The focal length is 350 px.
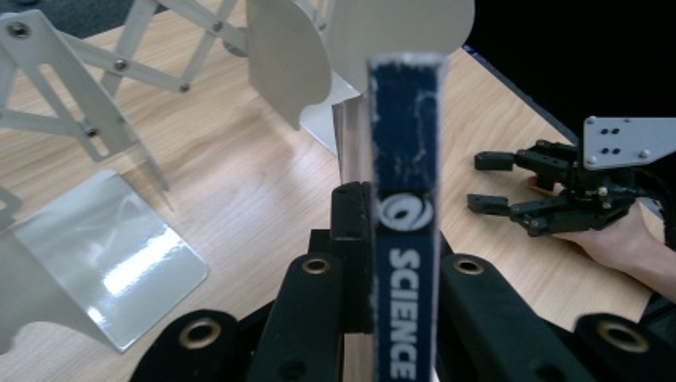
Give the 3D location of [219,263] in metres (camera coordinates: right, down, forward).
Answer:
(-0.099, 0.062, 0.291)

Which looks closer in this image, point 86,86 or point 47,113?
point 86,86

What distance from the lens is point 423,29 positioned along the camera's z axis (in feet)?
0.977

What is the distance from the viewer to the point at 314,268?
0.077 meters

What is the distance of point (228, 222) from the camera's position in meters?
0.308

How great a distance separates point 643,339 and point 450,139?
370 mm

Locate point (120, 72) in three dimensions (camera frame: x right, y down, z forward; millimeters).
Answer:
(-149, -82, 237)

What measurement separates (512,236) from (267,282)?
0.259 meters

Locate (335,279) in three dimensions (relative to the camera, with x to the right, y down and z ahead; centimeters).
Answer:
(0.0, 1.8, 7.0)

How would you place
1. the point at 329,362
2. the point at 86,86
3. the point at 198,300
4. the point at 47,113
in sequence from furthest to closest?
the point at 47,113 > the point at 198,300 > the point at 86,86 > the point at 329,362

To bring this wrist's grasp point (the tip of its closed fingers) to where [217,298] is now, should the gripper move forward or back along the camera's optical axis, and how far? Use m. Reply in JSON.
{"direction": "forward", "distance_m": 0.167}

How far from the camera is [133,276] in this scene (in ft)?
0.892

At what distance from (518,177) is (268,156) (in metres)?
0.291

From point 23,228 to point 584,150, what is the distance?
1.504 feet

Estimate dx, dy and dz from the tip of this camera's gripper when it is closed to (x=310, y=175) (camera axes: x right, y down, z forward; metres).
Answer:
(-0.037, -0.022, 0.233)

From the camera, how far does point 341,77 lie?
406mm

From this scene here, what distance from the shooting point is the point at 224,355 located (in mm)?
55

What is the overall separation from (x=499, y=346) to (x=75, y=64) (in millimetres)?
234

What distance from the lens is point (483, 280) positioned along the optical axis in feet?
0.230

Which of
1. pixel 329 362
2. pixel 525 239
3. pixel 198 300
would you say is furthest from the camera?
pixel 525 239

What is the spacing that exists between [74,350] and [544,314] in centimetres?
40.1

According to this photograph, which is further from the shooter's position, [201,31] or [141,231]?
[201,31]

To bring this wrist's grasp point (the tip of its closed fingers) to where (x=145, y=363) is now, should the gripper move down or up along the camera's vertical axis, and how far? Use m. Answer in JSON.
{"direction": "down", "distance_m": 0.020}

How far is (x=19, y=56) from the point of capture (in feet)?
0.620

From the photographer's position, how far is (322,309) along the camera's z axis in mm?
62

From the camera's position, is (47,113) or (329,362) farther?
(47,113)

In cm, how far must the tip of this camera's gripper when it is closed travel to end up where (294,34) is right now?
18.4
